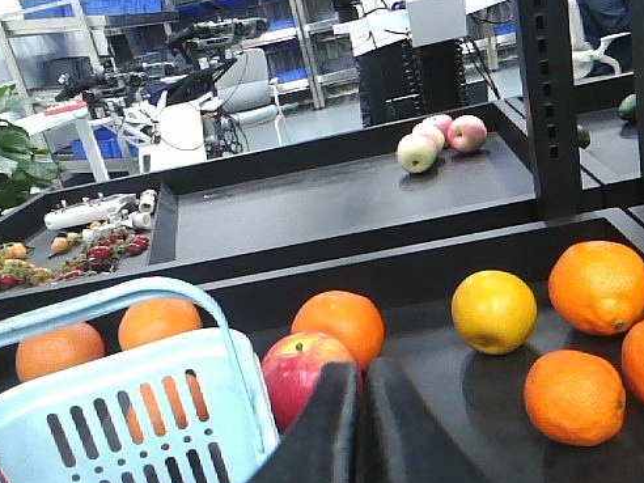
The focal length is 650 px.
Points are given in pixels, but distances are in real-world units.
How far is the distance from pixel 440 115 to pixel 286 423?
1.058m

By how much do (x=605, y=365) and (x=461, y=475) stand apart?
0.459 meters

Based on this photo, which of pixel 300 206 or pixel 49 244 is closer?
pixel 300 206

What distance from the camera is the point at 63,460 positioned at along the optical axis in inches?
19.72

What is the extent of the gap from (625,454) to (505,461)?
8.8 cm

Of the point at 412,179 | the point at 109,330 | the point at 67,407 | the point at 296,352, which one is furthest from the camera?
the point at 412,179

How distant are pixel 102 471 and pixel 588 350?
43.9 centimetres

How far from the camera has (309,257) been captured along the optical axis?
0.907m

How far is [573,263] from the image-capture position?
2.024ft

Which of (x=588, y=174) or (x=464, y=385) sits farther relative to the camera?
(x=588, y=174)

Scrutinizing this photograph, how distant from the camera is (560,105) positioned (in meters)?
0.735

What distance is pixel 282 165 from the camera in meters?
1.597

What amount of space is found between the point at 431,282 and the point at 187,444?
38.7 cm

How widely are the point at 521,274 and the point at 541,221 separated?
68 mm

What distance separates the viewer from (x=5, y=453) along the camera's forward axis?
0.459 m

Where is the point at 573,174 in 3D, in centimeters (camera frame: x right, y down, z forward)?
(30.0, -7.9, 76.4)

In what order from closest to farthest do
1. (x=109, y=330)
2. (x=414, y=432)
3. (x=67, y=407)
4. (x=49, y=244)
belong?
(x=414, y=432)
(x=67, y=407)
(x=109, y=330)
(x=49, y=244)

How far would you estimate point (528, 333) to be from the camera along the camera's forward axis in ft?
2.042

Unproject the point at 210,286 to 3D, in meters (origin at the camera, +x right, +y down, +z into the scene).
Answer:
(-0.139, 0.056, 0.822)

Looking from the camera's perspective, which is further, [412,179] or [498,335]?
[412,179]

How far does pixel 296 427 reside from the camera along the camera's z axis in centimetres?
9.5

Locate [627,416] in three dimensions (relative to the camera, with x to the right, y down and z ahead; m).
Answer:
(0.246, 0.142, 0.516)

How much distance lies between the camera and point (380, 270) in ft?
2.589
